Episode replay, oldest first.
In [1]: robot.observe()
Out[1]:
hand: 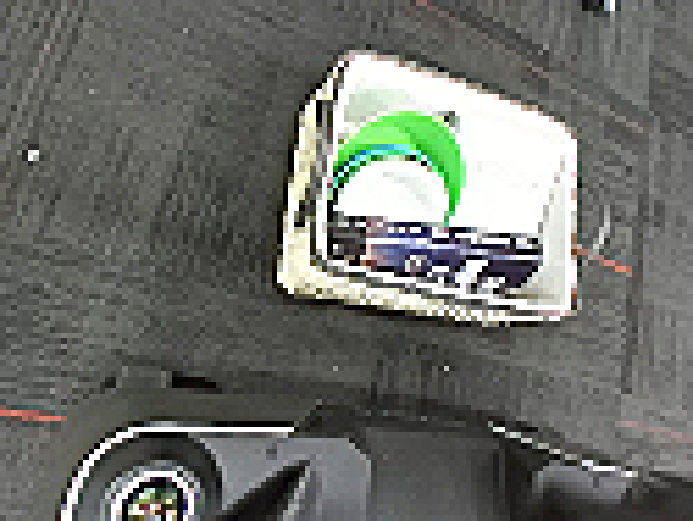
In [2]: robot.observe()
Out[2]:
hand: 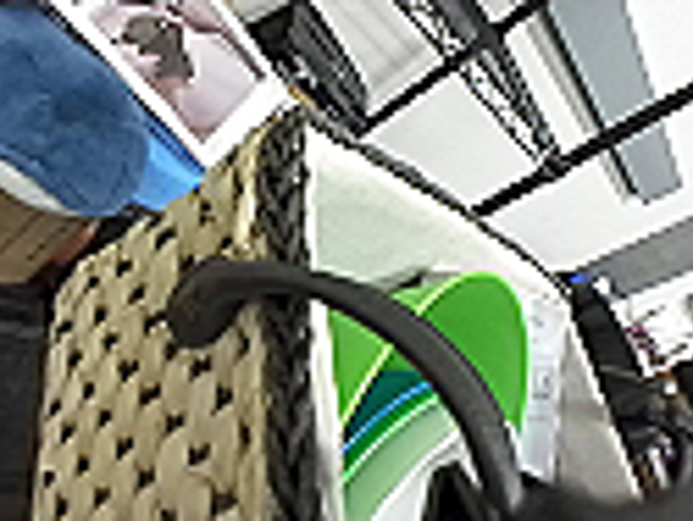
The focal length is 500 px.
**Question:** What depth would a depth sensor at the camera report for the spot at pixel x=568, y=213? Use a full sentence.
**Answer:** Measured from the camera, the spot at pixel x=568, y=213 is 153.7 cm away.

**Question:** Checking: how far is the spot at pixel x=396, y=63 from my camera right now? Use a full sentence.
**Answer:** Along the camera's viewing axis, the spot at pixel x=396, y=63 is 102.2 cm out.

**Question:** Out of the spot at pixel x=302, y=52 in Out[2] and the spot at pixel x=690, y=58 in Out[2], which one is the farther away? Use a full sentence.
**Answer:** Depth comparison of the spot at pixel x=302, y=52 in Out[2] and the spot at pixel x=690, y=58 in Out[2]: the farther is the spot at pixel x=690, y=58 in Out[2].

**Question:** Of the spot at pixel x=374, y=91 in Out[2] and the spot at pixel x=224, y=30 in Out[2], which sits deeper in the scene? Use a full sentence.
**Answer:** Depth comparison of the spot at pixel x=374, y=91 in Out[2] and the spot at pixel x=224, y=30 in Out[2]: the farther is the spot at pixel x=374, y=91 in Out[2].

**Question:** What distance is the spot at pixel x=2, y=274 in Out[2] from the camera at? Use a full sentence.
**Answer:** The depth of the spot at pixel x=2, y=274 in Out[2] is 81.9 cm.

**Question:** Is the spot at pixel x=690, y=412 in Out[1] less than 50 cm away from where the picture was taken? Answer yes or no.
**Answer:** no

